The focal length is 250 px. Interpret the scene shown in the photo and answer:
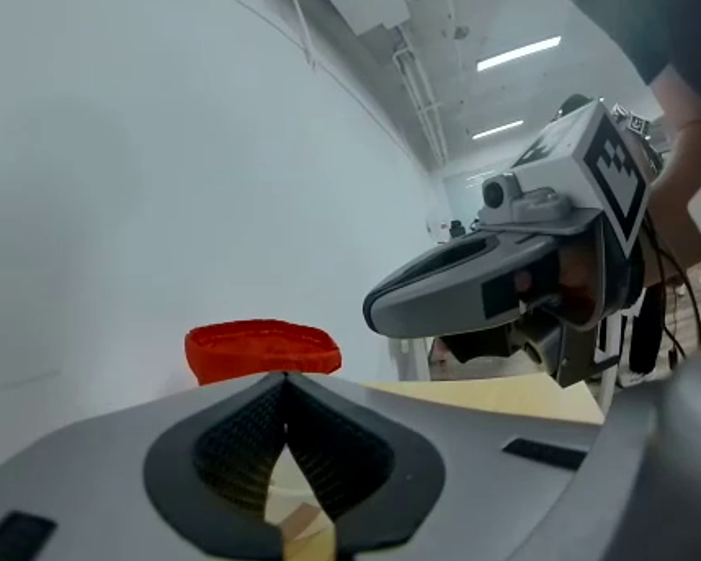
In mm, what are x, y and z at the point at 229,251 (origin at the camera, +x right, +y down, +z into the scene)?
(-245, -58, 461)

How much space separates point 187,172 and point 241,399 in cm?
48.1

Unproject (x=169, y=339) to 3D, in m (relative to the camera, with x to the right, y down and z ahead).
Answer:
(-0.283, 0.105, 0.326)

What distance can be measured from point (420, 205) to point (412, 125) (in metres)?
1.784

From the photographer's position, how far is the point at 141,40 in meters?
0.257

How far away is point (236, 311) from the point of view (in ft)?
1.508

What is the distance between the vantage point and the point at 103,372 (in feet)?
0.745

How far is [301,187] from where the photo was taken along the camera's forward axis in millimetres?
737

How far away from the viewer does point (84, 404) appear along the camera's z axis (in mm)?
194

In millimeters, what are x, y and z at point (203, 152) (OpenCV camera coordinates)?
(-302, -272, 416)

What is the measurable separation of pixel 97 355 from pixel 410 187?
2846 mm

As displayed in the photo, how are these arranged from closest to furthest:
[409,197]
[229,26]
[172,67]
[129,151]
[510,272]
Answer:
1. [510,272]
2. [129,151]
3. [172,67]
4. [229,26]
5. [409,197]

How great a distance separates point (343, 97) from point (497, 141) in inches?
204.75

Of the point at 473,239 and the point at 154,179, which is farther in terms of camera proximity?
the point at 154,179

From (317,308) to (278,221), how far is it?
0.279 metres

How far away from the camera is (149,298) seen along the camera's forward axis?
30.3 cm

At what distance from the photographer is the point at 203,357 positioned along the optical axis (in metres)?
0.213

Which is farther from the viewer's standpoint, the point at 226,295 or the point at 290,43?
the point at 290,43

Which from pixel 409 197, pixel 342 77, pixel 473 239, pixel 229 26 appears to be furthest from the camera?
pixel 409 197

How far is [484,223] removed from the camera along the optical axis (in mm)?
180

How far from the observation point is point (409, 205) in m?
2.313

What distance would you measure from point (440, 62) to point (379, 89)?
940 millimetres

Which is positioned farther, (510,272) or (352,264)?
(352,264)
